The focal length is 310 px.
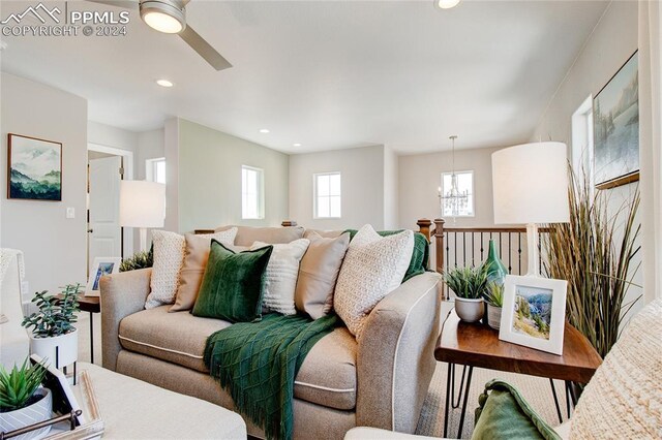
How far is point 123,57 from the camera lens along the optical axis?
8.92 ft

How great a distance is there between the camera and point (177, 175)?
422cm

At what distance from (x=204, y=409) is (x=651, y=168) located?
1697 mm

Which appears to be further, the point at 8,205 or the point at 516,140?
the point at 516,140

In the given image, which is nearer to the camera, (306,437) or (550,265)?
(306,437)

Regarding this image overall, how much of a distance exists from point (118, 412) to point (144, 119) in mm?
4402

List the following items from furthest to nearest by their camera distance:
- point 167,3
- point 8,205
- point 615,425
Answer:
point 8,205 → point 167,3 → point 615,425

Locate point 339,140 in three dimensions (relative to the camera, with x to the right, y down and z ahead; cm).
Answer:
(16, -141, 558)

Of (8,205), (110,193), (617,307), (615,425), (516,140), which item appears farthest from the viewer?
(516,140)

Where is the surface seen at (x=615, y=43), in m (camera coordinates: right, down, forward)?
(1.86, -1.15, 2.05)

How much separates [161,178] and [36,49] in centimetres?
256

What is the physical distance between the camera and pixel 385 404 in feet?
3.87

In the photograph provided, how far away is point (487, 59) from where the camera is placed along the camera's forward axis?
2.77 m

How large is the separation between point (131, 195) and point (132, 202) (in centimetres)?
6

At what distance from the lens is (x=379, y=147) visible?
19.2 feet

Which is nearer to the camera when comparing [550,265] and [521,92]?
[550,265]

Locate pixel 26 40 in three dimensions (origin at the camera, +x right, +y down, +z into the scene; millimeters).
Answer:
(-2386, -1406, 2459)

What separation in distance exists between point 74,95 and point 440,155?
237 inches

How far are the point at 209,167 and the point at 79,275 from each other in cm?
210

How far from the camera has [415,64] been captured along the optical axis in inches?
112

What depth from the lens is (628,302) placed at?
1.97m

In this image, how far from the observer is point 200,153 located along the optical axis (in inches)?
180

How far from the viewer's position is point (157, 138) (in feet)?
16.0
